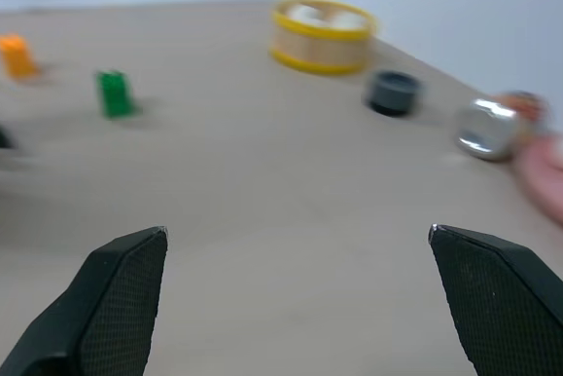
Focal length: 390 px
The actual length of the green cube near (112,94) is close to 4.9 cm.
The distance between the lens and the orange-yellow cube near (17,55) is 45.0 cm.
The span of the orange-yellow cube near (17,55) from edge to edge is 3.1 cm.
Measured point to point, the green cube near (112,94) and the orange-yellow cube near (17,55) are 15.3 cm apart.
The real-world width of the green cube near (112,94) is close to 3.4 cm.
